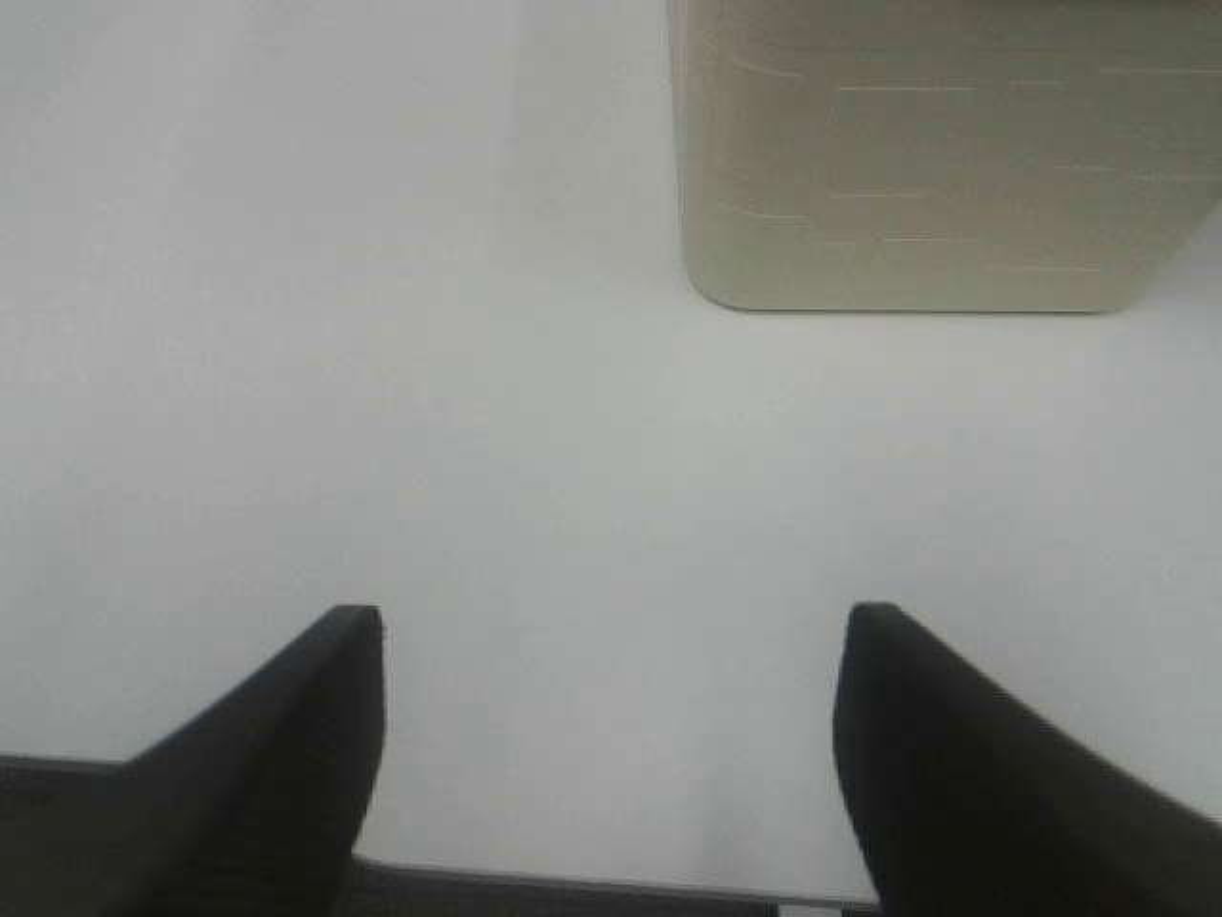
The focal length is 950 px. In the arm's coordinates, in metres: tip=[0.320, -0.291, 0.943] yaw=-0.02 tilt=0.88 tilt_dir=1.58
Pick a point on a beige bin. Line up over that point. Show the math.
Beige bin: pixel (948, 165)
Going straight down, the gripper lands at: (617, 848)
Gap right in the image ≈ 0.118 m
Gap up in the image ≈ 0.213 m
Image right, in the arm's axes = (cos(yaw), sin(yaw)) = (cos(-0.02), sin(-0.02)) = (1.000, -0.020)
Image up, in the arm's axes = (-sin(yaw), cos(yaw)) = (0.020, 1.000)
Move = gap right × image right + gap up × image up = 0.118 × (1.000, -0.020) + 0.213 × (0.020, 1.000) = (0.122, 0.211) m
Goal = tip + move = (0.320, -0.291) + (0.122, 0.211) = (0.442, -0.080) m
Distance to move = √(0.122² + 0.211²) = 0.244 m
Lined up before the move (within 0.02 m)? 0.244 ≥ 0.02, so no
